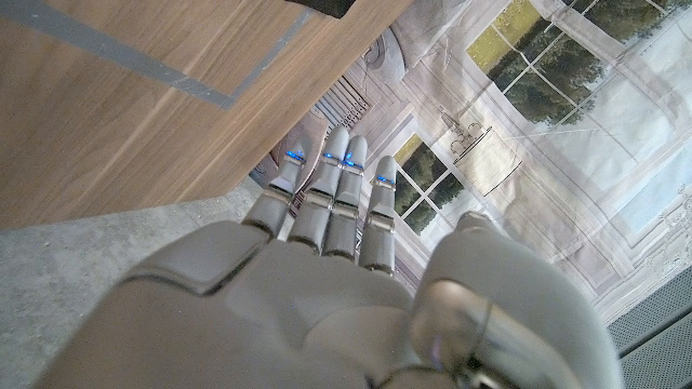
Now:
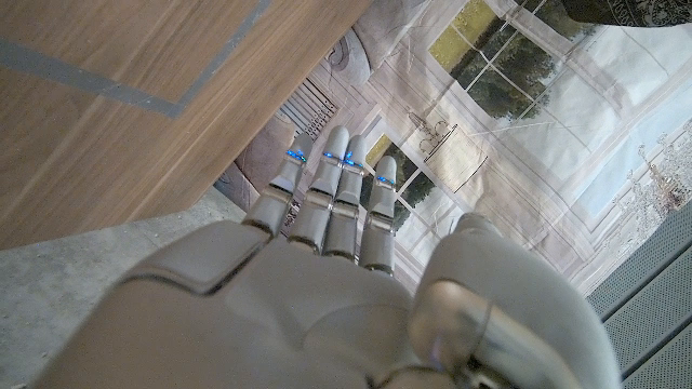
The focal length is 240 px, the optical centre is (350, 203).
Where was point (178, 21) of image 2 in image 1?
[242, 21]
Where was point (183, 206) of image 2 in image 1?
[221, 192]
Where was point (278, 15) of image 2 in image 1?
[325, 15]
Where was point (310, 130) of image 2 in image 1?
[342, 126]
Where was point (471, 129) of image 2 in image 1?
[506, 132]
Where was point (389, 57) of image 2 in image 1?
[425, 57]
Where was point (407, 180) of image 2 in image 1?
[435, 181]
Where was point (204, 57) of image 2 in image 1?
[258, 54]
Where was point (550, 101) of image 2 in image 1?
[595, 106]
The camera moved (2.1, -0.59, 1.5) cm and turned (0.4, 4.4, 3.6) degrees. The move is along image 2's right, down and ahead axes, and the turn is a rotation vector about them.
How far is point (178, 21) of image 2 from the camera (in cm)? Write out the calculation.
In image 1: (242, 21)
Lens distortion: small, but non-square pixels can throw off triangulation
Depth by eye ≈ 24.0 cm
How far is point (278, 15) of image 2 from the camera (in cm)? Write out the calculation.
In image 1: (325, 15)
Lens distortion: small, but non-square pixels can throw off triangulation
Depth by eye ≈ 34.2 cm
